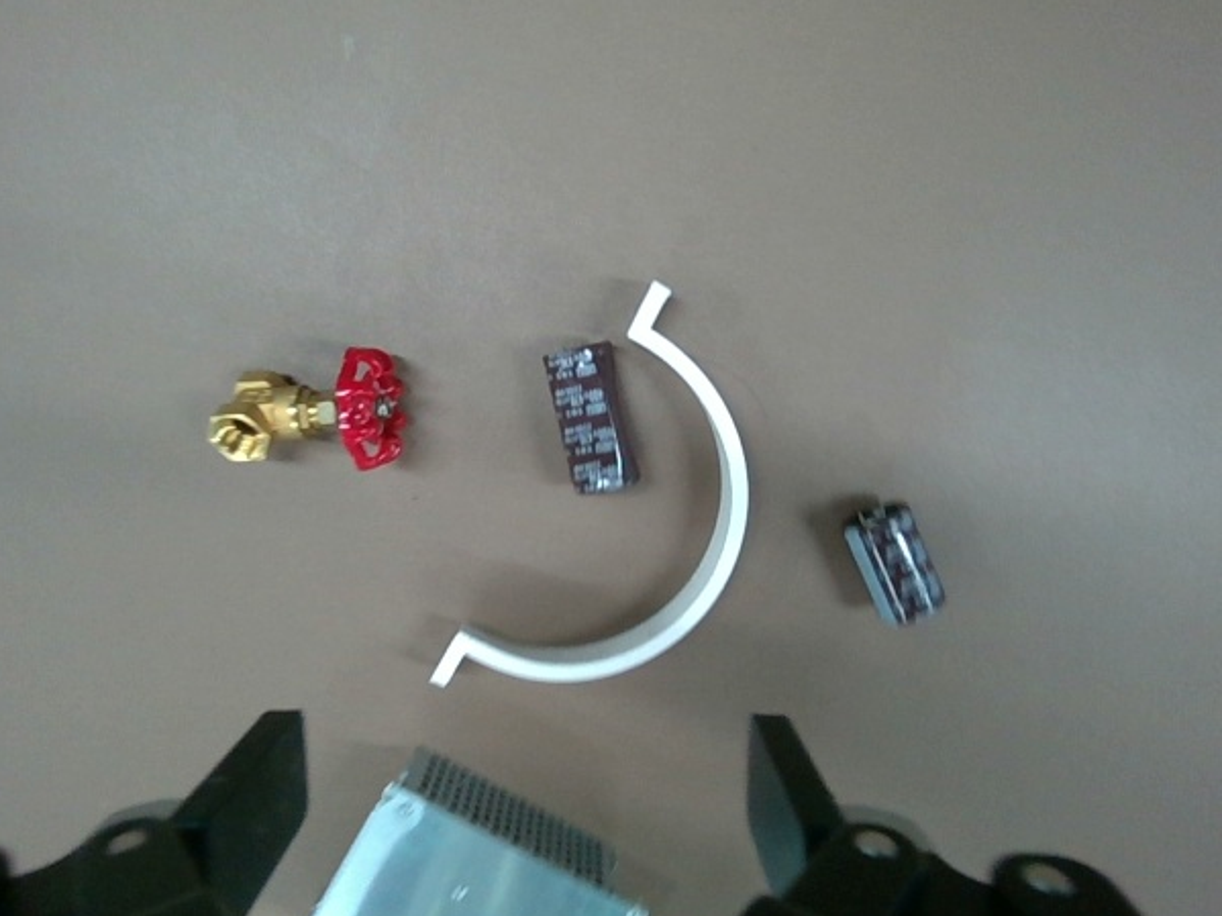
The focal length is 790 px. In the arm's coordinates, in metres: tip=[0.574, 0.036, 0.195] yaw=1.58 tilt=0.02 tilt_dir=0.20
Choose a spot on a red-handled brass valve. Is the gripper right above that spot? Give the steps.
Red-handled brass valve: at (315, 415)
Going straight down, the gripper lands at: (552, 550)
Gap right in the picture: about -0.096 m
Gap up in the picture: about 0.066 m
Picture right, in the arm's axes = (cos(yaw), sin(yaw)) = (cos(1.58), sin(1.58)) = (-0.009, 1.000)
Picture up, in the arm's axes = (-sin(yaw), cos(yaw)) = (-1.000, -0.009)
Move = gap right * picture right + gap up * picture up = -0.096 * (-0.009, 1.000) + 0.066 * (-1.000, -0.009) = (-0.065, -0.097) m
New position = tip + move = (0.574, 0.036) + (-0.065, -0.097) = (0.509, -0.061) m
Length of the move = sqrt((-0.065)^2 + (-0.097)^2) = 0.117 m
Lined up (within 0.02 m)? 0.117 >= 0.02, so no
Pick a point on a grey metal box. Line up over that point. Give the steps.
Grey metal box: at (478, 870)
Going straight down, the gripper lands at: (552, 550)
Gap right in the picture: about -0.034 m
Gap up in the picture: about -0.136 m
Picture right, in the arm's axes = (cos(yaw), sin(yaw)) = (cos(1.58), sin(1.58)) = (-0.009, 1.000)
Picture up, in the arm's axes = (-sin(yaw), cos(yaw)) = (-1.000, -0.009)
Move = gap right * picture right + gap up * picture up = -0.034 * (-0.009, 1.000) + (-0.136) * (-1.000, -0.009) = (0.136, -0.033) m
New position = tip + move = (0.574, 0.036) + (0.136, -0.033) = (0.710, 0.003) m
Length of the move = sqrt(0.136^2 + (-0.033)^2) = 0.140 m
Already lined up (within 0.02 m)? 0.140 >= 0.02, so no
